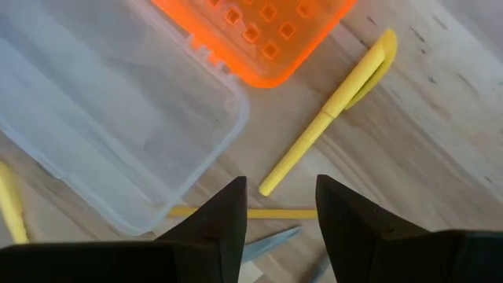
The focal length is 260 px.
Work out how far left or right the yellow pen at pixel (329,117) is from the claw. Give it in centimeters. Roughly is fine. Tell me briefly.
Answer: For the yellow pen at pixel (329,117): 4 cm right.
Determine whether the gripper is lined up with the thin yellow pencil at pixel (275,214) to a tolerance of 4 cm.
Answer: Nope
What distance along the pointing axis separates the jaws from the thin yellow pencil at pixel (275,214) in centimeters? Roughly is fine. Tell me briefly.
Answer: Looks like 7 cm.
How far should I advance the hand so its fingertips are level with the yellow pen at pixel (329,117) in centimeters? Roughly is fine. Tell me briefly.
Answer: Approx. 7 cm.
